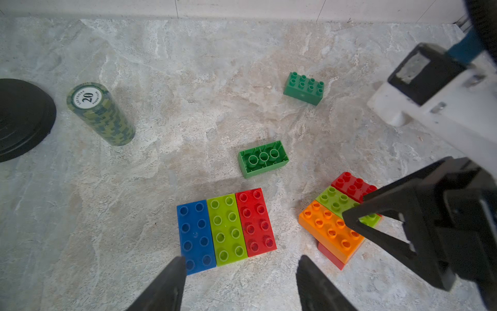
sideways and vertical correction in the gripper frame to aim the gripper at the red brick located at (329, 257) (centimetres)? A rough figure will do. 10 centimetres to the right, 10 centimetres down
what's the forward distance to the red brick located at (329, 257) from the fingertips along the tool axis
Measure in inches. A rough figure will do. 3 inches
